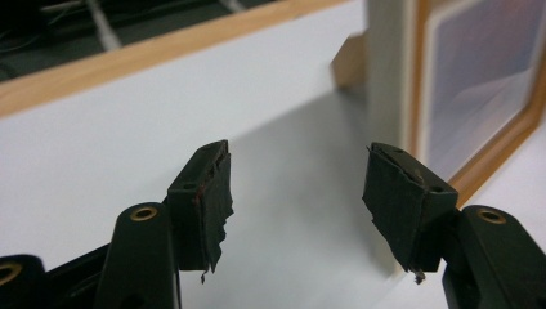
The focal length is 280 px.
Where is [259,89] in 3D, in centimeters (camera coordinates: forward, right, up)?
(31.8, -1.4, 7.4)

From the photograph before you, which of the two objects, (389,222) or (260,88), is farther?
(260,88)

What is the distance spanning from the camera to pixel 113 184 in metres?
0.233

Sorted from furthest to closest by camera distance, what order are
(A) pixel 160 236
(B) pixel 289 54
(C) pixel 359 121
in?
1. (B) pixel 289 54
2. (C) pixel 359 121
3. (A) pixel 160 236

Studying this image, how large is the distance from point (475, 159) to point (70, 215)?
0.340 m

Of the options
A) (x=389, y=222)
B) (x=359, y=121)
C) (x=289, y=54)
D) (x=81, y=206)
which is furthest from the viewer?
(x=289, y=54)

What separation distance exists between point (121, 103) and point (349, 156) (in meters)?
0.240

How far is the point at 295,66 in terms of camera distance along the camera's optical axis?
35.0 cm

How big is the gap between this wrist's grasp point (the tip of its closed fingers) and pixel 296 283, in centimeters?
11.4

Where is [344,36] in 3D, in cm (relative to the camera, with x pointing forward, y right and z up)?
(39.8, 10.4, 16.8)

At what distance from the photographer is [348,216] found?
22.3 centimetres

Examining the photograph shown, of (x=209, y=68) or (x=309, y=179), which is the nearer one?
(x=309, y=179)

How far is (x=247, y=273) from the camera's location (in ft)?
0.640

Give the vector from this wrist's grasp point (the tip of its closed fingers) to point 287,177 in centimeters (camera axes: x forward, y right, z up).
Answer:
(13.2, 0.3, -1.4)

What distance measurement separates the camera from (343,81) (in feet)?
1.074

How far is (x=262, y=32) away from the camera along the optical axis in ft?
1.304

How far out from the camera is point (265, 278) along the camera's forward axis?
0.633ft

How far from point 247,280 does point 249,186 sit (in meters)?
0.075

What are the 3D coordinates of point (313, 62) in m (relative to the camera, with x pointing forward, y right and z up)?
(0.356, 0.054, 0.117)

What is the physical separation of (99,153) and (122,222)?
225 millimetres

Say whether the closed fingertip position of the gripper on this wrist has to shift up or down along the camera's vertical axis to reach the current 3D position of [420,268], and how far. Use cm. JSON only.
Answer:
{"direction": "down", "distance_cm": 2.4}

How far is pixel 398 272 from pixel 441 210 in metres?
0.156

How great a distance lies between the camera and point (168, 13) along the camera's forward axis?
1657 mm

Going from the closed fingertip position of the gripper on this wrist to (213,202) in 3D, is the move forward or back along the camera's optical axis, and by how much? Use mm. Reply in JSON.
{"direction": "back", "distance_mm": 32}

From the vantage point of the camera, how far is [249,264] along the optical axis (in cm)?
19.9

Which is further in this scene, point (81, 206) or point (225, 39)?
point (225, 39)

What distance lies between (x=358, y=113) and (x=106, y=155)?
0.825ft
